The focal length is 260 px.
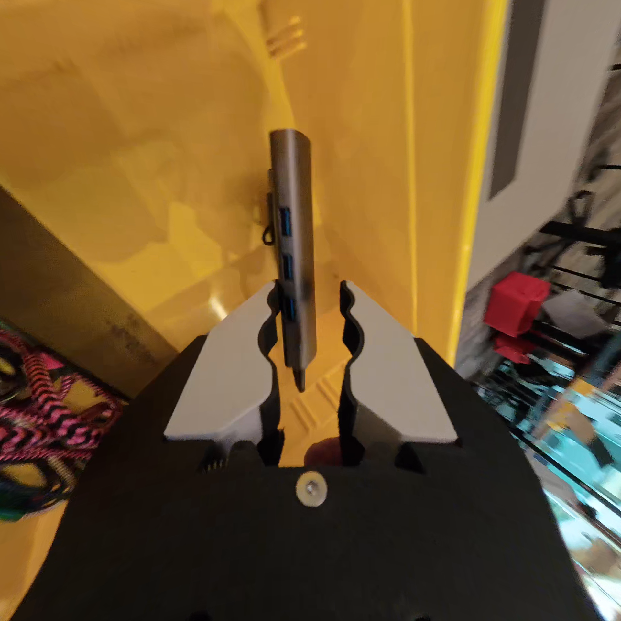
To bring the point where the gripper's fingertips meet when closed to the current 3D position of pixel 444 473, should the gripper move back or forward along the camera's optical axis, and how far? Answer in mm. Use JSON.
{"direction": "back", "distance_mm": 97}

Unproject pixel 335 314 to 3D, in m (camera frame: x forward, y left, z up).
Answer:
(0.229, -0.022, -0.003)

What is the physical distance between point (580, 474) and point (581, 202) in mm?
4899

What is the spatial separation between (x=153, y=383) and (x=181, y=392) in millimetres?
10

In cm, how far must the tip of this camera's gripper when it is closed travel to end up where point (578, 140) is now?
42.4

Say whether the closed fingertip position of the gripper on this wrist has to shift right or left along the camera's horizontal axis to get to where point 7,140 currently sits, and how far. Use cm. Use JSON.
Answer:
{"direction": "left", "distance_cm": 11.3}

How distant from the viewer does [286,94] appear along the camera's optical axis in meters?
0.14

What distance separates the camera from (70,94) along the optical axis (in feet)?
0.33

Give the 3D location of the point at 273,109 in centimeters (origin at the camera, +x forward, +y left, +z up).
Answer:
(13.8, 2.0, 10.7)

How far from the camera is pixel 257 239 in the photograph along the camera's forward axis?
16.8cm

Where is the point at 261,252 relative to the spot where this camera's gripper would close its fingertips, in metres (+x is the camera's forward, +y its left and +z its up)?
(0.021, 0.033, 0.024)

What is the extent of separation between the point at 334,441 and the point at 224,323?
0.10 m

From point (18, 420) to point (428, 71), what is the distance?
228 millimetres

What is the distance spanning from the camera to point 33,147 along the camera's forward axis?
3.96 inches

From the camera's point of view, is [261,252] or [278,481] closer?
[278,481]

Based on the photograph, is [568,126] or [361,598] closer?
[361,598]

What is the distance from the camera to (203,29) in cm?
11.1

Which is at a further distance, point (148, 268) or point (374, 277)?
point (374, 277)

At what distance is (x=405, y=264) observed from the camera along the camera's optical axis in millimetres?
145

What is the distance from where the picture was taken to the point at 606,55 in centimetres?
27.3

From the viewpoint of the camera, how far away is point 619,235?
60.10 inches

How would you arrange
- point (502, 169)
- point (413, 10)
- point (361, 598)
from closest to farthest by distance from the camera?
point (361, 598) < point (413, 10) < point (502, 169)

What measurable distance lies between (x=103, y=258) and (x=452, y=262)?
0.552ft

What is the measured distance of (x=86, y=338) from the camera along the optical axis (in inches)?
3.50

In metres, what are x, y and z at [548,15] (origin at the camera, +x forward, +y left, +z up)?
(0.207, -0.189, 0.235)

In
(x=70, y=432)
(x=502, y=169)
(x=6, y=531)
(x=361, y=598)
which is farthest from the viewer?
(x=502, y=169)

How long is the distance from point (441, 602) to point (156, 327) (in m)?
0.17
